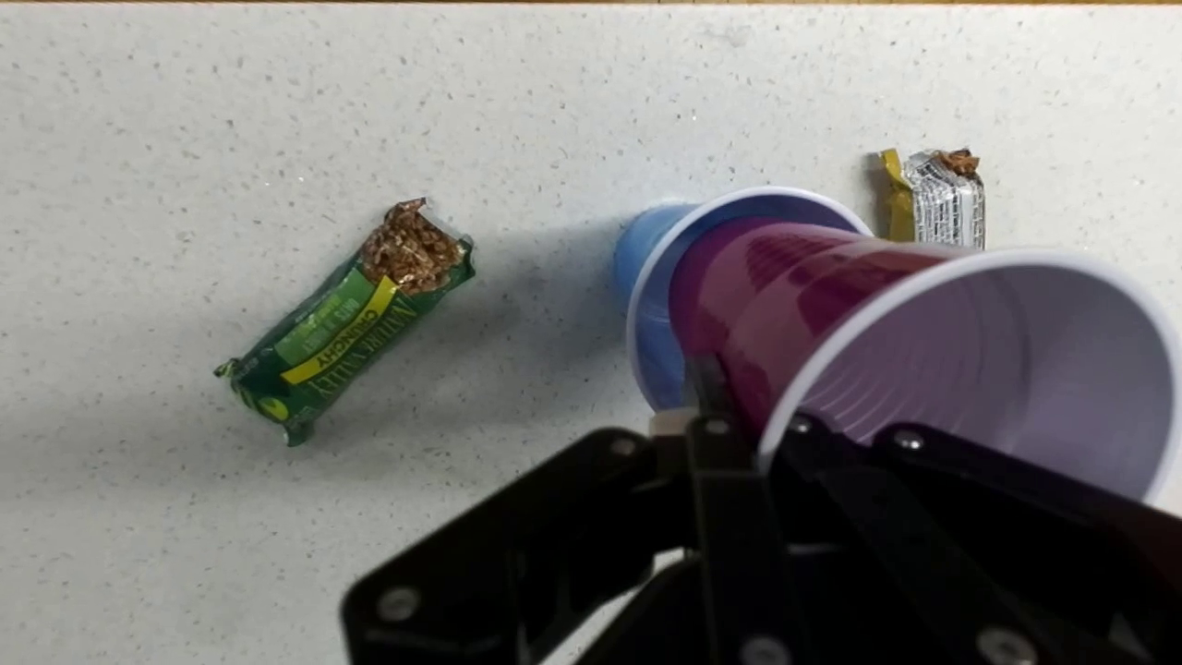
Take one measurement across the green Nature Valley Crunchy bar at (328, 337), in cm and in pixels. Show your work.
True size ≈ 12.0 cm
Endpoints: (253, 410), (443, 226)
Apparent size = √((443 - 253)² + (410 - 226)²) = 264 px
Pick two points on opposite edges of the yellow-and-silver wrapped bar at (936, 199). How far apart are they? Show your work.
True size ≈ 4.6 cm
Endpoints: (883, 199), (984, 199)
Apparent size = 984 - 883 = 101 px
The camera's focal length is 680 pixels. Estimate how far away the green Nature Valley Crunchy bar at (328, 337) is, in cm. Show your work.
Distance = focal length × true size / apparent size = 680 × 12.0 / 264 = 30.9 cm
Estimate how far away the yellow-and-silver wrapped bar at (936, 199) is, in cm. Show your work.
Distance = focal length × true size / apparent size = 680 × 4.6 / 101 = 31.0 cm
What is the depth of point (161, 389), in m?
0.315
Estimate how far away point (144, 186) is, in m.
0.291
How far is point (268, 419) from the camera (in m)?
0.327
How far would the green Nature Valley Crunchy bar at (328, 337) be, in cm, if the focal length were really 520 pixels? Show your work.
Distance = focal length × true size / apparent size = 520 × 12.0 / 264 = 23.6 cm
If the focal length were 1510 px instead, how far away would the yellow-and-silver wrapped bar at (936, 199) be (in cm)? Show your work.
Distance = focal length × true size / apparent size = 1510 × 4.6 / 101 = 68.8 cm
